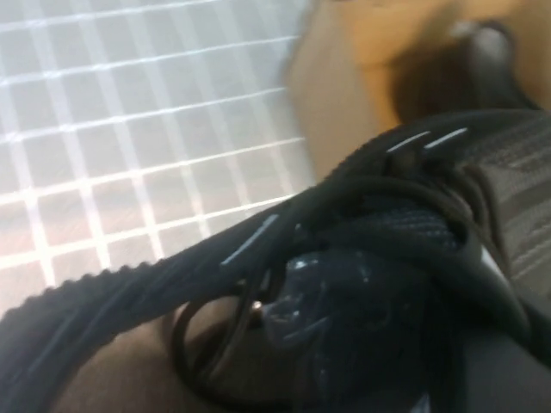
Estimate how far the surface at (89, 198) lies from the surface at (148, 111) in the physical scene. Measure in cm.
around 8.7 cm
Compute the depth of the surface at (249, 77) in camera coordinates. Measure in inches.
around 17.9 in
